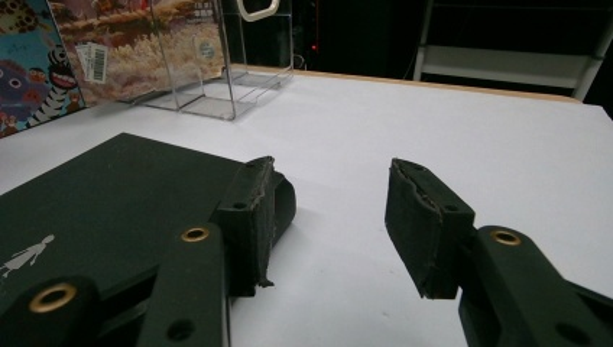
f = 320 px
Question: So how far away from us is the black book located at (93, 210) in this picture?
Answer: roughly 6.8 inches

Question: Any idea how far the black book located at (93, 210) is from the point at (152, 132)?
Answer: roughly 6.8 inches

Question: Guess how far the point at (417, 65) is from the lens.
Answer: roughly 67.4 inches

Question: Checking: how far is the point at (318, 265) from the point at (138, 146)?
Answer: roughly 6.1 inches

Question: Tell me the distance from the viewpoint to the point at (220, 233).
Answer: roughly 2.8 inches

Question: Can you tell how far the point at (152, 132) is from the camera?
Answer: roughly 12.9 inches

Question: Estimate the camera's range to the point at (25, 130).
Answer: roughly 13.4 inches

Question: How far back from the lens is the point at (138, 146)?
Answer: roughly 9.0 inches

